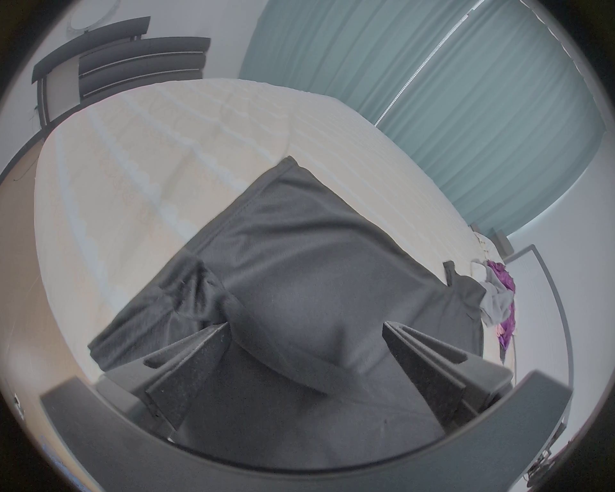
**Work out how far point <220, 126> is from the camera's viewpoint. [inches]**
Looks like 8.2 in.

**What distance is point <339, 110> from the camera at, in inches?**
The depth is 26.4 in.

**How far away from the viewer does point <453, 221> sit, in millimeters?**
I'd say 643 mm.

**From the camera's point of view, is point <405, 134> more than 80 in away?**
nope

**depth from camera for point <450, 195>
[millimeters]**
Approximately 1148 mm.

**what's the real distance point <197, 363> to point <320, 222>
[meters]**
That's roughly 0.160 m.

